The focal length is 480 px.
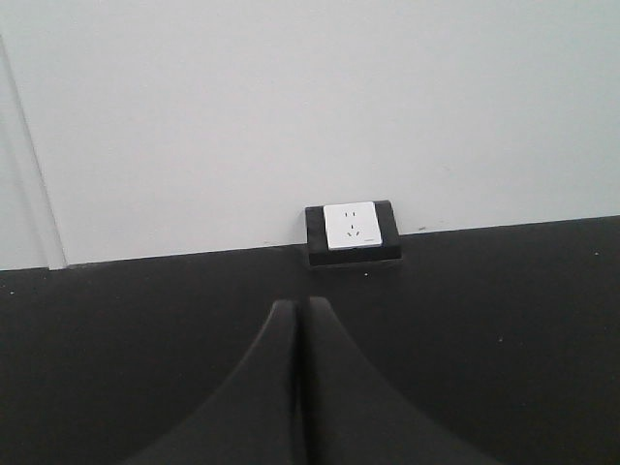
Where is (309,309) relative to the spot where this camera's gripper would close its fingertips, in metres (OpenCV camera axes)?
(0.002, -0.007, -0.009)

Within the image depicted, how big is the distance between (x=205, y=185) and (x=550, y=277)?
1.758ft

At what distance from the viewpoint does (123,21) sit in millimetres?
686

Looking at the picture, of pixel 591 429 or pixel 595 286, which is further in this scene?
pixel 595 286

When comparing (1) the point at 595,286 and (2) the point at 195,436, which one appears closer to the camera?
(2) the point at 195,436

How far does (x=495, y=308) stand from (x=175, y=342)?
15.87 inches

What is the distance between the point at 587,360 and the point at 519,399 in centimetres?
10.3

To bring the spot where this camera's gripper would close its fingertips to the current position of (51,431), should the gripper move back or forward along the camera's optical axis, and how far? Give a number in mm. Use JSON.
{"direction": "forward", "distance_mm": 347}

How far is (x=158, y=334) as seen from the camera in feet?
2.00

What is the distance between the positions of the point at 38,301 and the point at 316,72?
0.54 m

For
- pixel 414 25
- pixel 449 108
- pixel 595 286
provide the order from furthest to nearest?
pixel 449 108 > pixel 414 25 > pixel 595 286

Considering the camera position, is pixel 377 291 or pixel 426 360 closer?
pixel 426 360

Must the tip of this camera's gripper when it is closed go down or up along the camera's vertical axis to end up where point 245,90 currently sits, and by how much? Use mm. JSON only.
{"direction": "up", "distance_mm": 216}

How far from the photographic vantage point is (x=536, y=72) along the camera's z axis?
2.436 ft

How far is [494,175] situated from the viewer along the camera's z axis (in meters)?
0.81

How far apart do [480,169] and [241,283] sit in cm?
43.8

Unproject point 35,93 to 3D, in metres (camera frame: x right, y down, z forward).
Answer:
(-0.391, -0.175, 0.714)

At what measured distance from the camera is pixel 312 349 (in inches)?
3.75

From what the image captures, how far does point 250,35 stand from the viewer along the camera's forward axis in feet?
2.31

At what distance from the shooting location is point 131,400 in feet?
1.65

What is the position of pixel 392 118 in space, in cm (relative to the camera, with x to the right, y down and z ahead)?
(15.1, -14.8, 76.4)

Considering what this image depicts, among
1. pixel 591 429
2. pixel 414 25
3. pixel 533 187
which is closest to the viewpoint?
pixel 591 429

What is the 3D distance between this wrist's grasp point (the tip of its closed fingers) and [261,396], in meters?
0.05

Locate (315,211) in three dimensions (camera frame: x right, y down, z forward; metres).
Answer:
(0.028, 0.001, 0.803)

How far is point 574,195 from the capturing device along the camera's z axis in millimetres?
825

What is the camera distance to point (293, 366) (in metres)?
0.09
